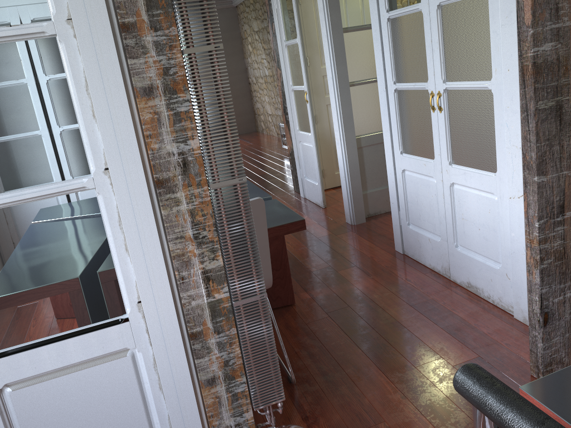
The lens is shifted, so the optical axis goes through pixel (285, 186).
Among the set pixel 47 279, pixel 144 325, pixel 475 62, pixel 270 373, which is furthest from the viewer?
pixel 475 62

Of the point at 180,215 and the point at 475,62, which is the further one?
the point at 475,62

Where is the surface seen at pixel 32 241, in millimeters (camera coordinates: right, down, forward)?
(-726, 156, 1414)

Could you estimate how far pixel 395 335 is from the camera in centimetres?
251

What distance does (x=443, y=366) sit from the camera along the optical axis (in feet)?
7.26

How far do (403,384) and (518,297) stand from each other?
0.76 m

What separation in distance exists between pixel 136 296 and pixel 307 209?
3.39 m

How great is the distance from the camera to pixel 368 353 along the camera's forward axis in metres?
2.39

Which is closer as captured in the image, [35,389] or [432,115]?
[35,389]

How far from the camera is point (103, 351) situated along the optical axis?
1.52 metres

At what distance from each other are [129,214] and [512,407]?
3.87ft

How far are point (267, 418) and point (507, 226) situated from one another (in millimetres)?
1458

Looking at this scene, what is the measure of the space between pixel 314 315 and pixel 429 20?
174 centimetres

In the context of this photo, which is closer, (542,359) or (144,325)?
(144,325)

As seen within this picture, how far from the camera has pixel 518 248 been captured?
2357 millimetres

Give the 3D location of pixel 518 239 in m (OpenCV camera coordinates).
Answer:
(1.10, 0.25, 2.34)

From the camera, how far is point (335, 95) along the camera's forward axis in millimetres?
3963

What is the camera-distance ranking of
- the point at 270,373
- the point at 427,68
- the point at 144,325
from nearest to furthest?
the point at 144,325 < the point at 270,373 < the point at 427,68

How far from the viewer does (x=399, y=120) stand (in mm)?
3162

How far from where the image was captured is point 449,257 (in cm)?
294

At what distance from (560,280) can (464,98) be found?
3.36 feet

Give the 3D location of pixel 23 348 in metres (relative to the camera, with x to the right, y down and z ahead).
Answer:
(-0.77, 0.48, 1.45)

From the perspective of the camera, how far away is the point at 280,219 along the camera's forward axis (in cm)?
248
